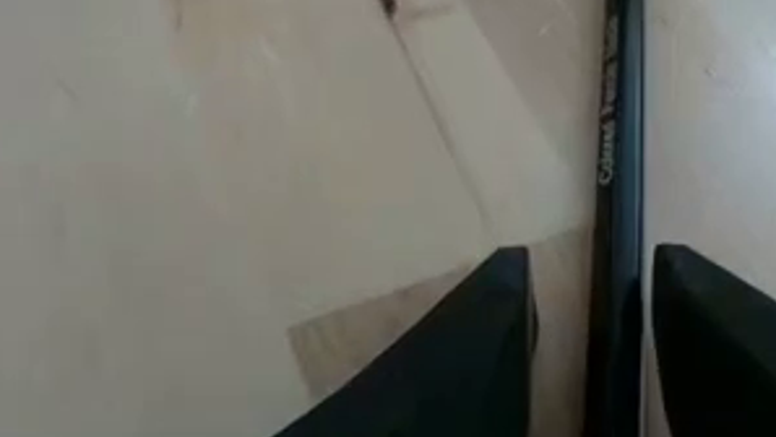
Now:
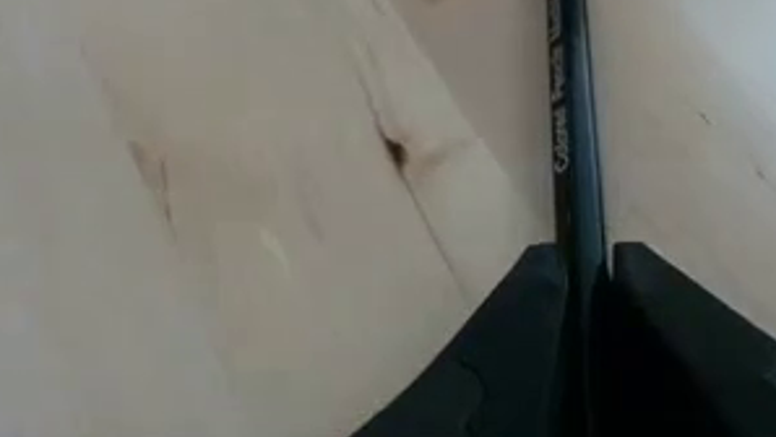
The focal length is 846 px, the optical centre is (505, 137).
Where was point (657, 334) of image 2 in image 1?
on the gripper
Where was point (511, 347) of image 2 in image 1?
on the gripper
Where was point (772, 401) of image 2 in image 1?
on the gripper
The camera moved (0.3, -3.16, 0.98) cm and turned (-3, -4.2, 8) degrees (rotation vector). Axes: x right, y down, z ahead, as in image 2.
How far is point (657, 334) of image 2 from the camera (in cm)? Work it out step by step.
Match in image 1: it moves with the camera, so can't triangulate
Depth by eye ≈ 7.9 cm
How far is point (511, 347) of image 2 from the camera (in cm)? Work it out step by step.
Match in image 1: it moves with the camera, so can't triangulate
Depth by eye ≈ 7.6 cm
